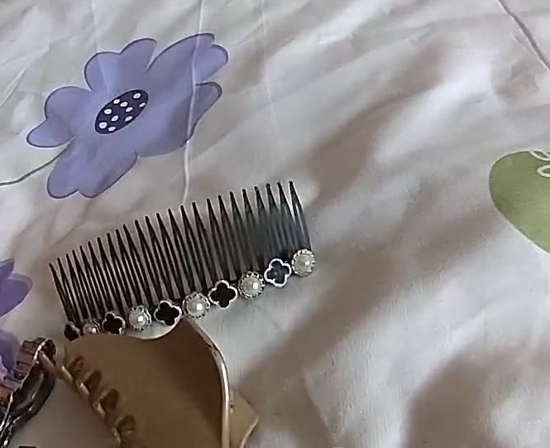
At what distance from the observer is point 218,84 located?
1.109 ft

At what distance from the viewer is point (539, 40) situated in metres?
0.316

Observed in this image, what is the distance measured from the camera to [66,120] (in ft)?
1.206

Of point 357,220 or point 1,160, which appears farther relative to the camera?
point 1,160

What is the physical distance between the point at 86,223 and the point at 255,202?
0.123 m

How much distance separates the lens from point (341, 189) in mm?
243

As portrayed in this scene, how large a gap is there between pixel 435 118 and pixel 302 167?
3.14 inches

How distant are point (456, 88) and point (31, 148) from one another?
30.3 centimetres

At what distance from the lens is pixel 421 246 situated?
0.676 ft

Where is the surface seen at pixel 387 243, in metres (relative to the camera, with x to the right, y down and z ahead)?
(0.048, 0.007, 0.215)

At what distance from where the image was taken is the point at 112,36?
1.327 feet

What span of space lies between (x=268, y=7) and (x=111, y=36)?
13.5 cm

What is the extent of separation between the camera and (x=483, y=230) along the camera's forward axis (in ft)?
0.660

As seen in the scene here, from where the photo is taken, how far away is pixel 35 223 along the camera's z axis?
316 millimetres

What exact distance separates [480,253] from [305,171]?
0.345 feet

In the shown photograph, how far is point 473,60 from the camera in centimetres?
30.6

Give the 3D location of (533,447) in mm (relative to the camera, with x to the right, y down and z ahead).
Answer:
(86, 64, 137)

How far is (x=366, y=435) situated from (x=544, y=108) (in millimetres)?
221

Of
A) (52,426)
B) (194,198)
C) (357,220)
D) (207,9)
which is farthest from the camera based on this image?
(207,9)

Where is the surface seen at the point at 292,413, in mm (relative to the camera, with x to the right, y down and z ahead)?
(7, 66, 172)

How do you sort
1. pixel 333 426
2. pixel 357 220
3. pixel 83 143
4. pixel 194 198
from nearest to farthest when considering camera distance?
1. pixel 333 426
2. pixel 357 220
3. pixel 194 198
4. pixel 83 143

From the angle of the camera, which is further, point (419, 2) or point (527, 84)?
point (419, 2)

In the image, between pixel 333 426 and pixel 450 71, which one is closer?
pixel 333 426
